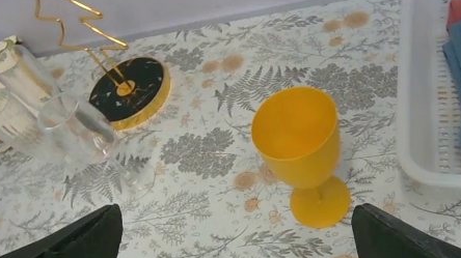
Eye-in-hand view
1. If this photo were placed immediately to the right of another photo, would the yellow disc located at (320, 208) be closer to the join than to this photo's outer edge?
no
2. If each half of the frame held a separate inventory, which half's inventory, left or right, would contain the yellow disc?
right
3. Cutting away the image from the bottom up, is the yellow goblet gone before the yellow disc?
no
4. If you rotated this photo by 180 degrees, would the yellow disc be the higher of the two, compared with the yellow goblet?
yes
